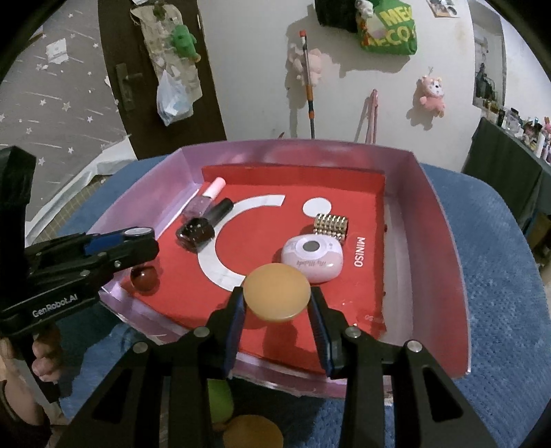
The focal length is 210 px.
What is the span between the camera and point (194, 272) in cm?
19.8

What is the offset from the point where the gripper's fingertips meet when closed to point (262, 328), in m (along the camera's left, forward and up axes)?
(0.011, 0.022, -0.031)

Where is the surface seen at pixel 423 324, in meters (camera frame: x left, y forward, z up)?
(-0.104, 0.113, -0.060)

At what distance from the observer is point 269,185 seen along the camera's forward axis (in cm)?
27.6

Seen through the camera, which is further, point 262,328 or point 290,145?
point 290,145

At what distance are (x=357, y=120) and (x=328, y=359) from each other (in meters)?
1.401

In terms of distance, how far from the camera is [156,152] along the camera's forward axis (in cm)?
88.3

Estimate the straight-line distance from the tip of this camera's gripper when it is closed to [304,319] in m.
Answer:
0.039

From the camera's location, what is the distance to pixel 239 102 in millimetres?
1251

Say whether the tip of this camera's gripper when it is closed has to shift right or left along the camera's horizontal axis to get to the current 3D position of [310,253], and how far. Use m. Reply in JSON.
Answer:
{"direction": "right", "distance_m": 0.026}

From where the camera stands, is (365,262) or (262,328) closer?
(262,328)

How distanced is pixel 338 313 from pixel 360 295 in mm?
74

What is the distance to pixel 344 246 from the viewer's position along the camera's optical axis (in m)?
0.195

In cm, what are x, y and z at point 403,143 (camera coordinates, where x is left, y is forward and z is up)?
(-83.6, 109.4, 63.1)

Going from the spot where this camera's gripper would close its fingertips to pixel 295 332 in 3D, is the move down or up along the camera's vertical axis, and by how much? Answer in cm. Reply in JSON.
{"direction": "down", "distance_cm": 3.2}

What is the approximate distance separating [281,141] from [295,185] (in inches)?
2.36

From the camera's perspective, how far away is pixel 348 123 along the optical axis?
3.765 ft

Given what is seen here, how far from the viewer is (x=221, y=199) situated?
278 mm

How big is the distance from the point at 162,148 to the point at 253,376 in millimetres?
1149

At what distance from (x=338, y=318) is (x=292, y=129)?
1.457 m

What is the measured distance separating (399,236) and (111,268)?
0.252m

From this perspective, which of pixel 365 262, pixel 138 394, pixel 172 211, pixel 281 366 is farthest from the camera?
pixel 172 211

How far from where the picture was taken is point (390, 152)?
197 millimetres

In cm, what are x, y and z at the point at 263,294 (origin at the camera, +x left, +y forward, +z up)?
(0.7, 11.4, -3.0)

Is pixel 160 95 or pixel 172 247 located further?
pixel 160 95

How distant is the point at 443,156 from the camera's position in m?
1.023

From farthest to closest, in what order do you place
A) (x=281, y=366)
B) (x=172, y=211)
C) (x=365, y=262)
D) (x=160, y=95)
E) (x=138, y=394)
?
(x=160, y=95) → (x=172, y=211) → (x=365, y=262) → (x=281, y=366) → (x=138, y=394)
